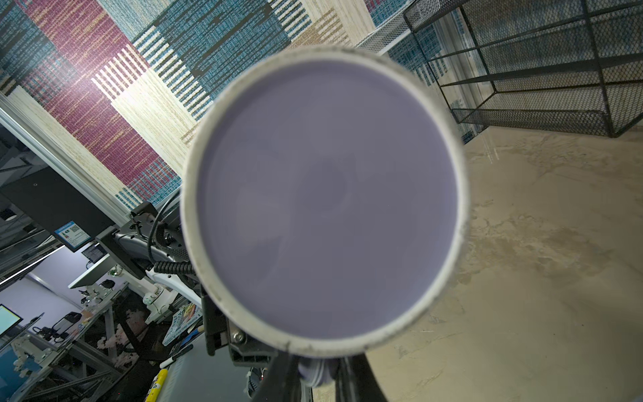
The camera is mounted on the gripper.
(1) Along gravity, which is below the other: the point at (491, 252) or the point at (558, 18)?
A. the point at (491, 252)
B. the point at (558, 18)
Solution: A.
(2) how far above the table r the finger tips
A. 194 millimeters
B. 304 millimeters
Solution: B.
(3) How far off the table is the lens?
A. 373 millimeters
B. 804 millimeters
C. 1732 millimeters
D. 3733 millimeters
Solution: A.
